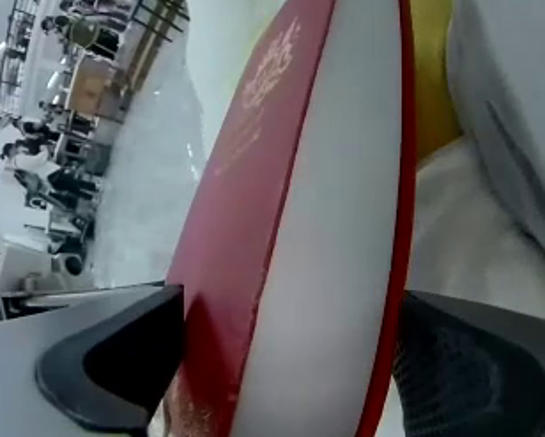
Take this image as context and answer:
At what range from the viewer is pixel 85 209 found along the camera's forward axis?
3835 mm

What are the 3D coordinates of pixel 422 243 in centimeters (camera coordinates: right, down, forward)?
(10.2, 2.0, 17.2)

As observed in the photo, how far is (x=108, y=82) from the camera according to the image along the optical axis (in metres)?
2.65

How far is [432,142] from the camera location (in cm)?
20.6

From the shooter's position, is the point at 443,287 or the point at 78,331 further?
the point at 443,287

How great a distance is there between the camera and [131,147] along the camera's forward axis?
2.29 metres

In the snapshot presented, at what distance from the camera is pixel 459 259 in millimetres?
145

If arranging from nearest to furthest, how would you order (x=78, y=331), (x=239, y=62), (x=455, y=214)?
(x=78, y=331) < (x=455, y=214) < (x=239, y=62)

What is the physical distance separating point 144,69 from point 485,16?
3.18m

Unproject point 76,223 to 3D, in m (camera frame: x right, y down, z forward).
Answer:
(-3.191, 0.205, 3.904)

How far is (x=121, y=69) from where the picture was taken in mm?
2676

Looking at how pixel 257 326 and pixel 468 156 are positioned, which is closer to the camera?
pixel 257 326

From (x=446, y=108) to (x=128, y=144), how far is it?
2874 millimetres

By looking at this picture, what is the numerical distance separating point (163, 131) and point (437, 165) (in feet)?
5.68

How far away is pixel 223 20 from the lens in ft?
1.43

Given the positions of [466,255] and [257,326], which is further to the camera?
[466,255]

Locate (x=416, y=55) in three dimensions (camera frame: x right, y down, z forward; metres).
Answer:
(0.136, -0.147, 0.199)

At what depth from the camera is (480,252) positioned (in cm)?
13.4

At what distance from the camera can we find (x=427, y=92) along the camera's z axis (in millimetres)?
200

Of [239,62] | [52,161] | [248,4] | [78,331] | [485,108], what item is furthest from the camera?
[52,161]

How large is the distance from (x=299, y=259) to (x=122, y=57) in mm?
3777

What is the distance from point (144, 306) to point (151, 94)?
8.240 feet

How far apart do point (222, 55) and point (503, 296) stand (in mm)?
583
